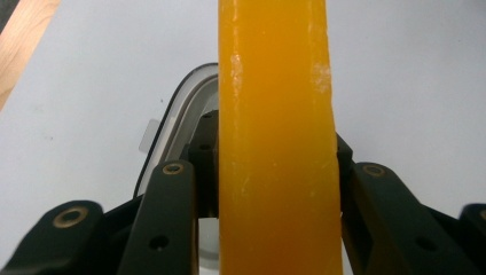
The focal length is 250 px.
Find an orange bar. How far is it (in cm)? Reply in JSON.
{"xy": [281, 211], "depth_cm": 7.0}
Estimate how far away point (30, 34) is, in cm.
25.8
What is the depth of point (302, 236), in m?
0.070
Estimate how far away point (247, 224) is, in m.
0.070
